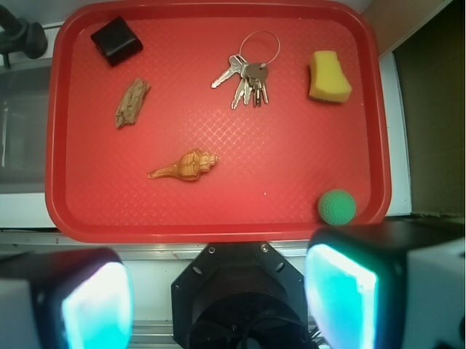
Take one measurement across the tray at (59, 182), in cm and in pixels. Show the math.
True size ~ 39.8 cm
Edges: (48, 122), (384, 119)
Size in pixels = sqrt((384 - 48)**2 + (122 - 119)**2) = 336 px
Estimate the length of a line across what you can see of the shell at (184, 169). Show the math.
True size ~ 2.5 cm
Edges: (179, 160), (190, 180)
Size in pixels = sqrt((190 - 179)**2 + (180 - 160)**2) = 23 px
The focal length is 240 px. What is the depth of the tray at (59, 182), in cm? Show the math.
Depth = focal length * true size / size in pixels = 240 * 39.8 / 336 = 28.4 cm
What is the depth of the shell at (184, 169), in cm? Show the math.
Depth = focal length * true size / size in pixels = 240 * 2.5 / 23 = 26.1 cm
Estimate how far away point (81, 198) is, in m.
0.278
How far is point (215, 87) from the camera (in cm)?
28.8
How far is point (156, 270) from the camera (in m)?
0.274
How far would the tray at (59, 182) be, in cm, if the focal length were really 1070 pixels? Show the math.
Depth = focal length * true size / size in pixels = 1070 * 39.8 / 336 = 126.7 cm
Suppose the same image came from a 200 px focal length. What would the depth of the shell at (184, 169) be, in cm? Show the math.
Depth = focal length * true size / size in pixels = 200 * 2.5 / 23 = 21.7 cm
